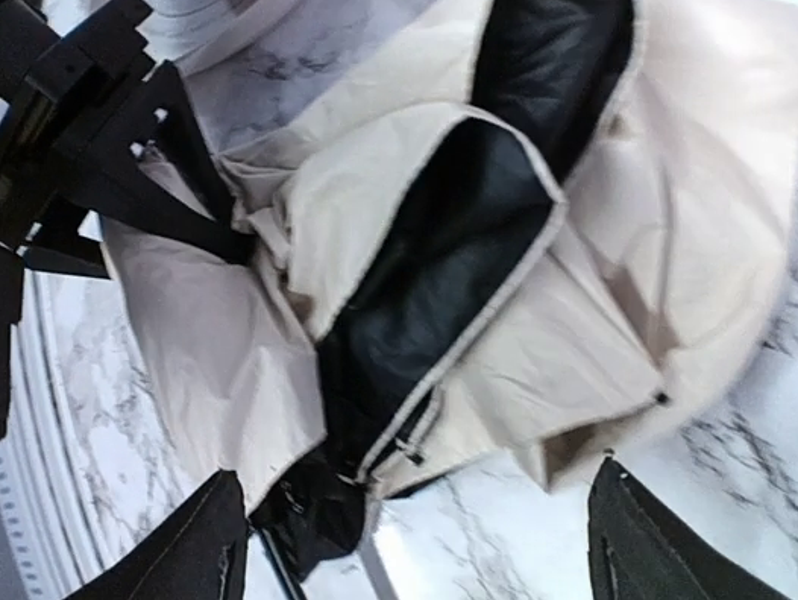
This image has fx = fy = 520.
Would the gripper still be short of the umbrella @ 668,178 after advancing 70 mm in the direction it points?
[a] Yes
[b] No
[a] Yes
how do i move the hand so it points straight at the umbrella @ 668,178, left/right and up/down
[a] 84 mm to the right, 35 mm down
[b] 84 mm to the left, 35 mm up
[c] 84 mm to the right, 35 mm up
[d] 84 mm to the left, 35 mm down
[c] 84 mm to the right, 35 mm up
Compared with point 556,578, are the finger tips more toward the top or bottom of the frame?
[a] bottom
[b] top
[b] top
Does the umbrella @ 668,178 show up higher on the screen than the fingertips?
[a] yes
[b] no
[a] yes
